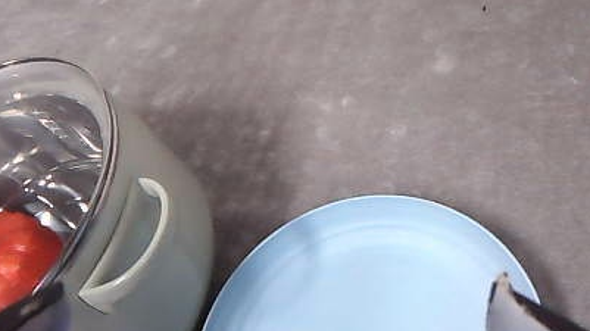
Query: how far forward must the claw go to be level with the lid
Use m. A rough figure will do.
Result: 0.34
Query: In this image, is the orange pumpkin less than 0.43m from the tips of the fingers?
Result: Yep.
Query: Compute the lateral displacement of the lid from the center of the fingertips. Use m. A rough figure will do.
Result: left 0.18
